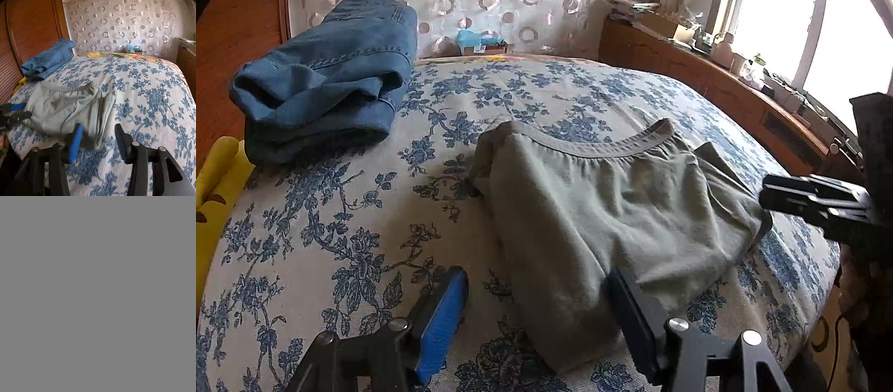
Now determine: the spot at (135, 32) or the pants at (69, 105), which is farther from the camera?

spot at (135, 32)

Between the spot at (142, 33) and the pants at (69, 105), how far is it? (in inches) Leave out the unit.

78.9

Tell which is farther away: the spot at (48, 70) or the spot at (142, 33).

spot at (142, 33)

